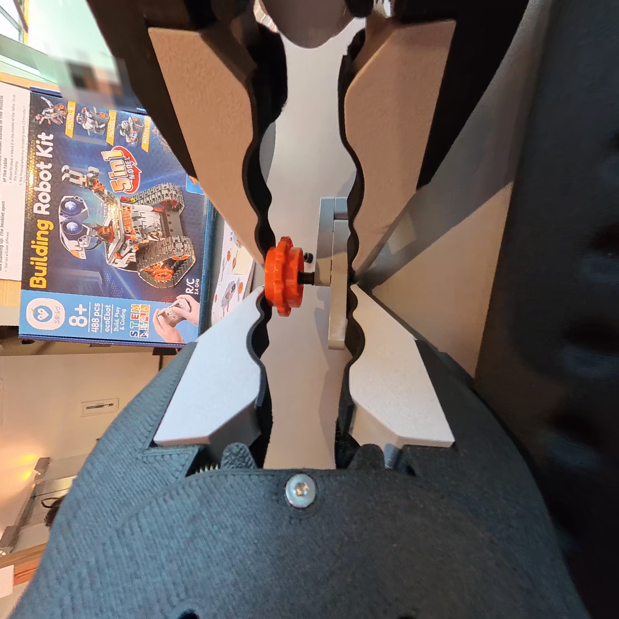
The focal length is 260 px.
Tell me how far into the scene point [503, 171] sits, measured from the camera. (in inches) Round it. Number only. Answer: 4
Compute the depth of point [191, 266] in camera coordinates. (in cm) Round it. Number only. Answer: 38
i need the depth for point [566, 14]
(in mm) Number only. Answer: 68
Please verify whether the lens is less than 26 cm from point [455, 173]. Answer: Yes
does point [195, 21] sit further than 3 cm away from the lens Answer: Yes
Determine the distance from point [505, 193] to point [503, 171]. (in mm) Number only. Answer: 8
